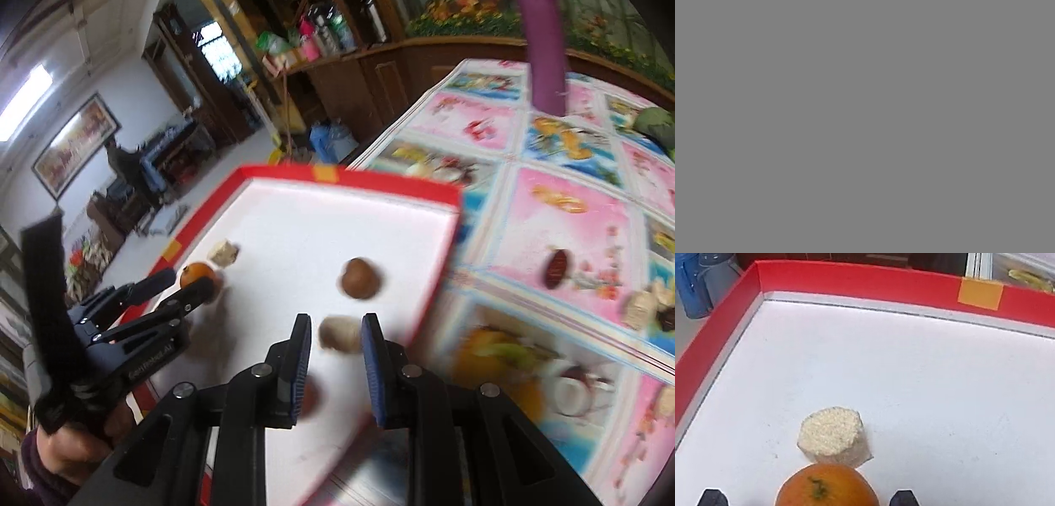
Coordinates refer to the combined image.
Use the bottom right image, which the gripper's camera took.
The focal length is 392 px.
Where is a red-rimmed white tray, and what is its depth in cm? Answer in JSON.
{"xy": [712, 374], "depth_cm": 19.7}
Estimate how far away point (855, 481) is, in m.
0.122
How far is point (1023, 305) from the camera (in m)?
0.195
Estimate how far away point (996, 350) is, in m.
0.197
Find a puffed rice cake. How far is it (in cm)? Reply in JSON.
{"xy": [831, 436], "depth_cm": 14.9}
